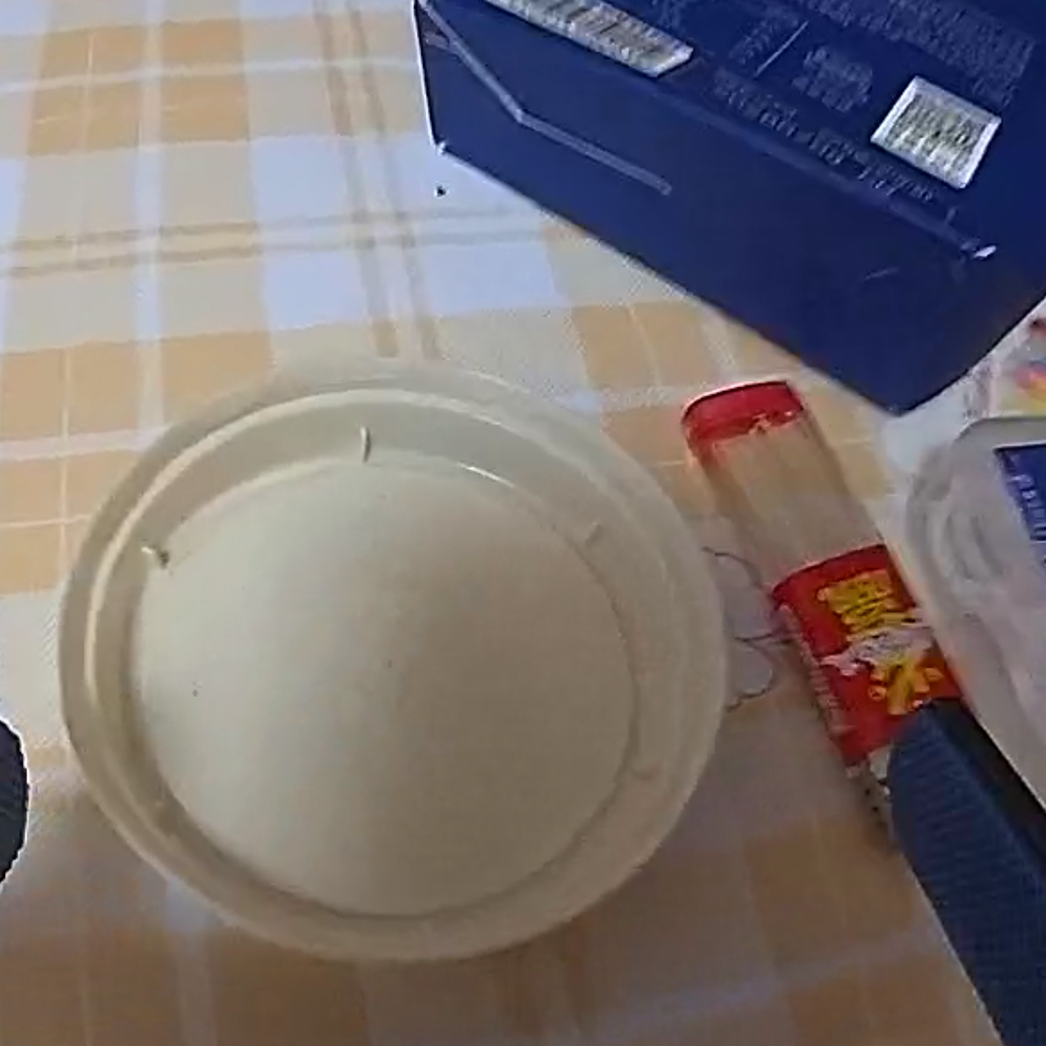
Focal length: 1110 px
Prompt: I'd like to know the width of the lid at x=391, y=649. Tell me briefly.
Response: I'd say 3.8 inches.

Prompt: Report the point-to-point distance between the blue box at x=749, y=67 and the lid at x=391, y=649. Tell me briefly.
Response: About 5.0 inches apart.

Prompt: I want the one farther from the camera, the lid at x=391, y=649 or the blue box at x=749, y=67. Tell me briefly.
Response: I'd go with the blue box.

